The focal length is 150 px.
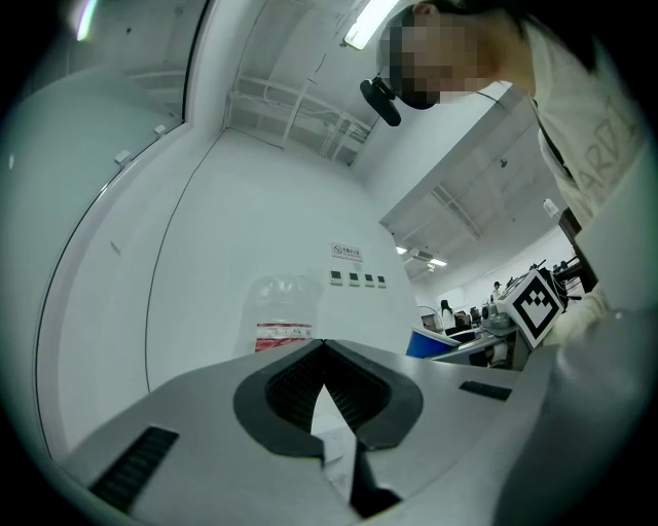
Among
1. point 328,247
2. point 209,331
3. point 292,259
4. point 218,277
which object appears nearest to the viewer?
point 209,331

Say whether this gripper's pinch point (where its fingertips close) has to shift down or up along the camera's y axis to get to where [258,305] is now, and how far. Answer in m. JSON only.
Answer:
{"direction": "down", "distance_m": 0.086}

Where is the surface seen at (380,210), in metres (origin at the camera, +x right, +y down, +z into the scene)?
(0.684, -0.675, 1.864)

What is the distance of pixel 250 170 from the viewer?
3.733ft

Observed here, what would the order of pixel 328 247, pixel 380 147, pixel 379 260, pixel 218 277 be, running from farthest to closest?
pixel 380 147, pixel 379 260, pixel 328 247, pixel 218 277

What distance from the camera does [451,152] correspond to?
3.331 feet

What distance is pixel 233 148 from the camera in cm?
118.0

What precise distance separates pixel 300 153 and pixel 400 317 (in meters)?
2.22

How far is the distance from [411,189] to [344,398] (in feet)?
6.07

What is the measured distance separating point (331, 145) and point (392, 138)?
923 mm

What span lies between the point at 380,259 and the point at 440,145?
128.1cm

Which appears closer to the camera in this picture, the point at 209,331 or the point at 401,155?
the point at 209,331

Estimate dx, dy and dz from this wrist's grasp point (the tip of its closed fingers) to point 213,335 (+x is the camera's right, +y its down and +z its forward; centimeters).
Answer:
(-48.0, 24.8, 41.3)

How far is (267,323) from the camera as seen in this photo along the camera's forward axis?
1.426ft

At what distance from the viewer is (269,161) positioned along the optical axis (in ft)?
4.41

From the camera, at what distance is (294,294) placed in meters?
0.51

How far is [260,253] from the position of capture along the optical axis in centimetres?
82.9

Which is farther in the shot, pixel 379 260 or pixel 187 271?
pixel 379 260

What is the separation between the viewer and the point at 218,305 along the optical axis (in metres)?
0.59

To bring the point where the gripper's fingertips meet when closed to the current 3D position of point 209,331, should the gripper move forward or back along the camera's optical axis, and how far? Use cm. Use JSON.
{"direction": "forward", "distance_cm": 41.2}

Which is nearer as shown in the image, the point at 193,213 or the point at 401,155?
the point at 193,213

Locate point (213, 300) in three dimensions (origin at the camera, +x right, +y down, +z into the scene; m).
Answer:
(-0.506, 0.168, 0.590)

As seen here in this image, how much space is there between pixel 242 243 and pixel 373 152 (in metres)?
2.27

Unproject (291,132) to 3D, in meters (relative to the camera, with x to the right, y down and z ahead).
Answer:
(-0.517, -1.894, 1.818)

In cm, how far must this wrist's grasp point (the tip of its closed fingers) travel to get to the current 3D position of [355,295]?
94.5

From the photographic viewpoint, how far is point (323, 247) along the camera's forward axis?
3.619 ft

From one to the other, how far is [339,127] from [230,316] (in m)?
2.57
